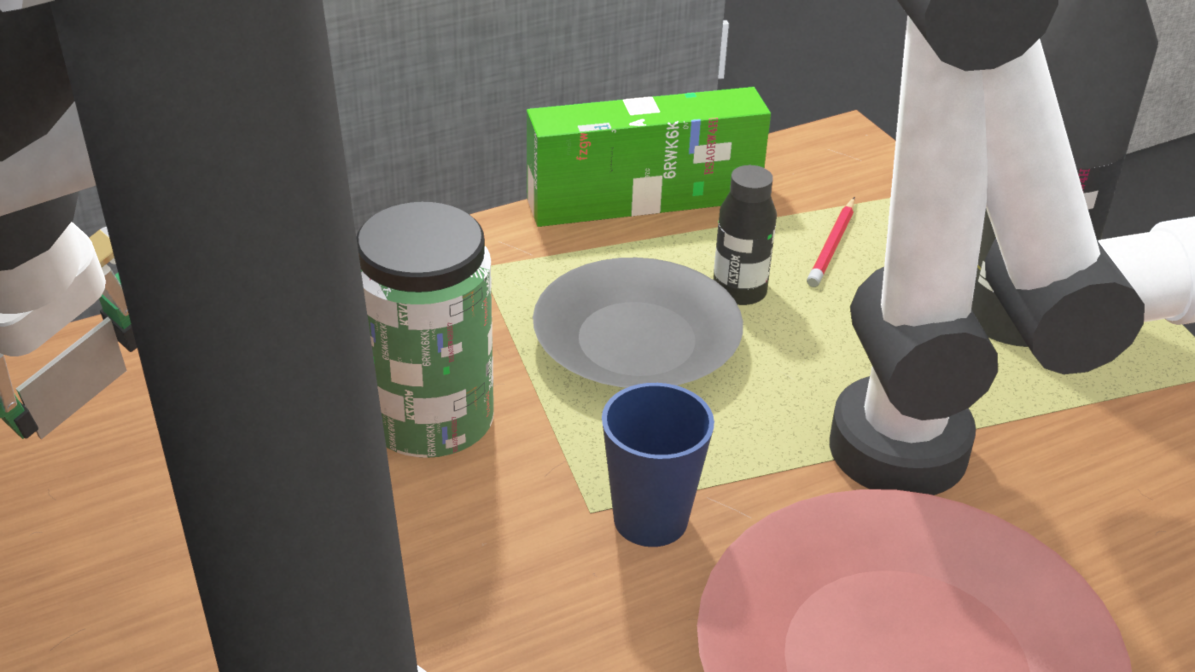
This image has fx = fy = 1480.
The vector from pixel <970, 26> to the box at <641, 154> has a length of 45 cm.
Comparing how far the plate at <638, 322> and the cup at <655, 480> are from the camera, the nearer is the cup.
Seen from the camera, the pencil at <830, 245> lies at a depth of 117 cm.
